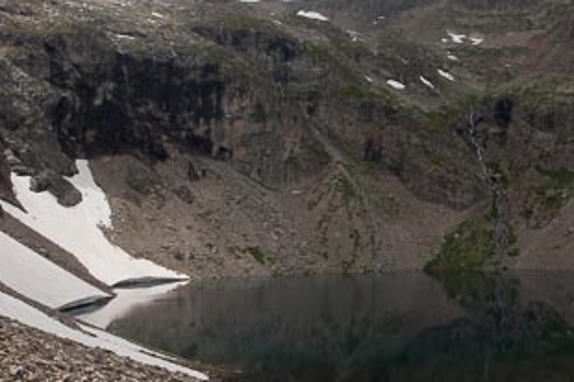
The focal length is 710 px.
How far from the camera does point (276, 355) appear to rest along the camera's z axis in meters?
65.6

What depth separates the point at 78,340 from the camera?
142ft

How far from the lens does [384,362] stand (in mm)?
60684

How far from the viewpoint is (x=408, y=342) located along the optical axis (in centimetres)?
7236

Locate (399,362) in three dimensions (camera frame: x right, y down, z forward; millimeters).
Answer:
(9795, 14985, 60419)

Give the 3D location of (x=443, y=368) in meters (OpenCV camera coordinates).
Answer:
(13.01, 14.74, 57.09)

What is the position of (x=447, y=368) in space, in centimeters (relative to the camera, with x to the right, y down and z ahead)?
(1331, 1473, 5702)

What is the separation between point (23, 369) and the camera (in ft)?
69.2

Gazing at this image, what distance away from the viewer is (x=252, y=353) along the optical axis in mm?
66634

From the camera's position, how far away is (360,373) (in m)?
56.3

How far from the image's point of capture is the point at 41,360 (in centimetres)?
2514

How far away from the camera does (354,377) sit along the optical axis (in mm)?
54939
